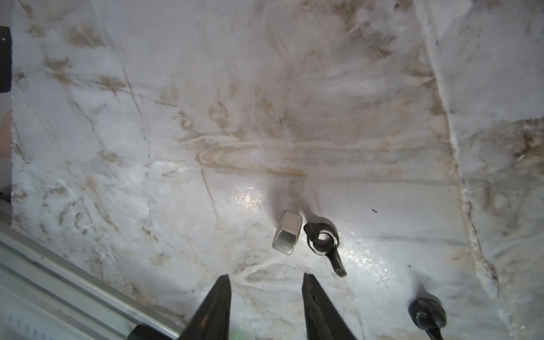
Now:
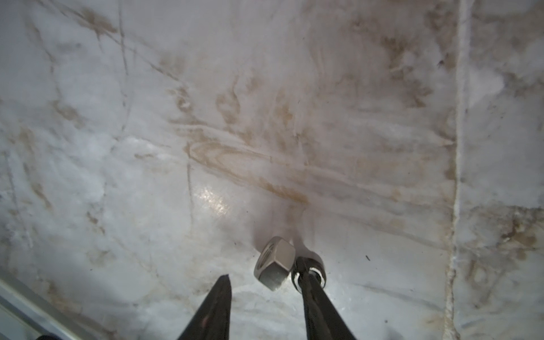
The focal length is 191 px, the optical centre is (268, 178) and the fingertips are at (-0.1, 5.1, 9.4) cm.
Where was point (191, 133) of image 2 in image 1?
[197, 145]
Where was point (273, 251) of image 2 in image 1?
[281, 222]
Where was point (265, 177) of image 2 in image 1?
[263, 163]
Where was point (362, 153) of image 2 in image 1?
[342, 117]
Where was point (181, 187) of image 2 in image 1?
[201, 190]
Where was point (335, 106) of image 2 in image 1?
[306, 83]
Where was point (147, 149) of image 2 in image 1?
[169, 167]
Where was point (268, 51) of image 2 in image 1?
[237, 57]
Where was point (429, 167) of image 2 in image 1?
[412, 109]
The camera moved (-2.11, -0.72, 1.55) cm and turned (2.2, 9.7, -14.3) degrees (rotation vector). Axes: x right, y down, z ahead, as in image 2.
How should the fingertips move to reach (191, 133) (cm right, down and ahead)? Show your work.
In image 1: (197, 145)
Lens distortion: small
With the camera's turn undone = (197, 145) rotated by (-2.2, -9.7, 14.3) degrees = (169, 128)
Parallax in x = 169 - 191 = -22 px
Pixels from centre = 169 - 268 = -99 px
Depth = (focal length * move right - pixels from centre * move ahead) / parallax = (191 * (-2.11) - (-99) * 1.55) / (-22) = (-403.01 - (-153.45)) / (-22) = -249.56 / (-22) = 11.3 cm
Right of the camera ~ -4.6 cm
Down from the camera ~ -2.5 cm
Offset = (right, down, depth) - fingertips = (-4.6, -2.5, 11.3) - (-0.1, 5.1, 9.4) = (-4.5, -7.6, 1.9) cm
Is that point where the fingertips would close? no
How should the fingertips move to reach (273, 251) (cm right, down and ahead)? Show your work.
In image 1: (281, 222)
Lens distortion: small
With the camera's turn undone = (281, 222) rotated by (-2.2, -9.7, 14.3) degrees = (236, 228)
Parallax in x = 236 - 273 = -37 px
Pixels from centre = 236 - 268 = -32 px
Depth = (focal length * move right - pixels from centre * move ahead) / parallax = (191 * (-2.11) - (-32) * 1.55) / (-37) = (-403.01 - (-49.6)) / (-37) = -353.41 / (-37) = 9.6 cm
Right of the camera ~ 0.2 cm
Down from the camera ~ 3.4 cm
Offset = (right, down, depth) - fingertips = (0.2, 3.4, 9.6) - (-0.1, 5.1, 9.4) = (0.3, -1.7, 0.2) cm
Is that point where the fingertips would close? maybe
